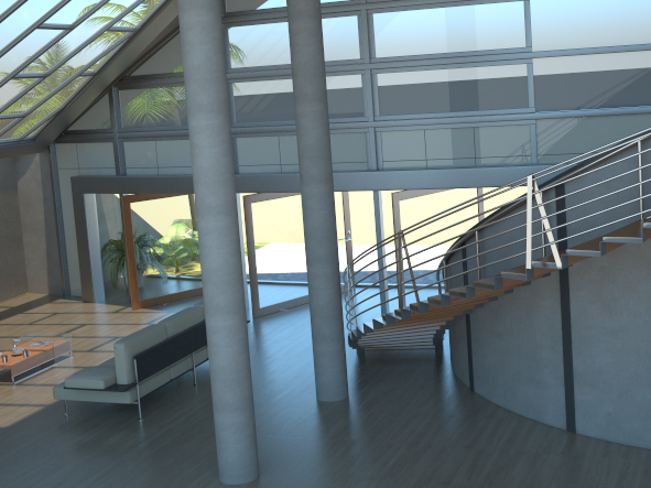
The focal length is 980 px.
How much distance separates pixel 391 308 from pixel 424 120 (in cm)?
313

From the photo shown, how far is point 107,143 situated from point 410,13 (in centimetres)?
617

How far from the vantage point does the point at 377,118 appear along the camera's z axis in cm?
1480

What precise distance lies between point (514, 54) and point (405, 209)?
2.80 m

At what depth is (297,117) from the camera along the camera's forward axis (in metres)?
11.0

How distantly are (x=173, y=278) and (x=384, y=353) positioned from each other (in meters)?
5.56

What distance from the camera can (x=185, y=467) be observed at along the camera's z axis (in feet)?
32.4

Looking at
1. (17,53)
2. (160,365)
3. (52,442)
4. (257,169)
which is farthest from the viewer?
(257,169)

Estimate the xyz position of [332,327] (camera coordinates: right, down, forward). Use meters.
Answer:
(0.08, 0.96, 11.31)

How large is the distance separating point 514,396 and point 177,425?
3.73m

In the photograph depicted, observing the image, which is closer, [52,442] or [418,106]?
[52,442]

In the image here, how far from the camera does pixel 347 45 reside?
14798 mm

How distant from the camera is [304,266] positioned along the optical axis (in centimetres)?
1643

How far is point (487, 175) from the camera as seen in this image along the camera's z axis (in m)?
14.1

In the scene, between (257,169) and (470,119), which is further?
(257,169)

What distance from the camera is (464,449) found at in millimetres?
9666

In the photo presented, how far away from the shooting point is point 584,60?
13641mm

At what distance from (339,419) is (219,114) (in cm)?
386

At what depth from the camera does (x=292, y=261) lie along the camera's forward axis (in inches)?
639

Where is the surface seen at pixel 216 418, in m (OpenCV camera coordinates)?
(-1.01, 1.62, 9.32)

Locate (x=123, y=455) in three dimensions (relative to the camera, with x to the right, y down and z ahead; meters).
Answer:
(-2.06, 2.16, 10.34)

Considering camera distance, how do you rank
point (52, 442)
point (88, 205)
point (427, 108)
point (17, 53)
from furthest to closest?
1. point (88, 205)
2. point (427, 108)
3. point (17, 53)
4. point (52, 442)

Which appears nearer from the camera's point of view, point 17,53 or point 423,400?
point 423,400
